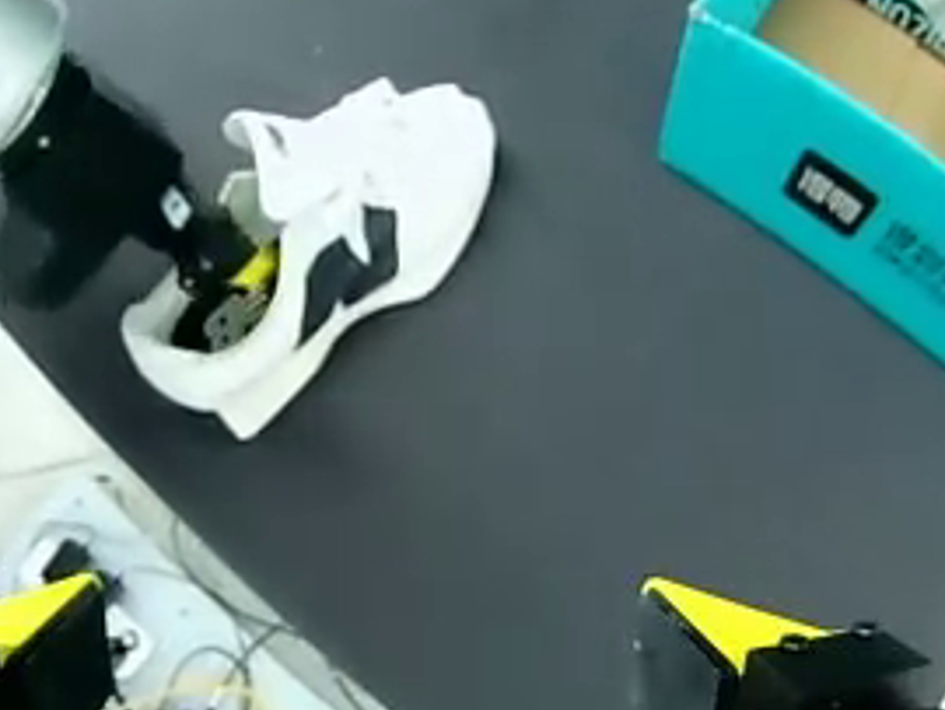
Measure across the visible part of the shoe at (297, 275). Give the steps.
Physical span ≈ 24.1 cm
Opposite edges: (223, 416), (395, 92)
Apparent span = √((395 − 223)² + (416 − 92)²) = 367 px
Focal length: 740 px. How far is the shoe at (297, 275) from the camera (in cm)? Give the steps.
Distance = focal length × physical span ÷ apparent span = 740 × 24.1 ÷ 367 = 48.6 cm
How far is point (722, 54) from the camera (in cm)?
37.9
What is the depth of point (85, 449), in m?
1.36
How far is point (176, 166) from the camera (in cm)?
33.3
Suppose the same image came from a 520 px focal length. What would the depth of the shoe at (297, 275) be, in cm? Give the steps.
Distance = focal length × physical span ÷ apparent span = 520 × 24.1 ÷ 367 = 34.1 cm
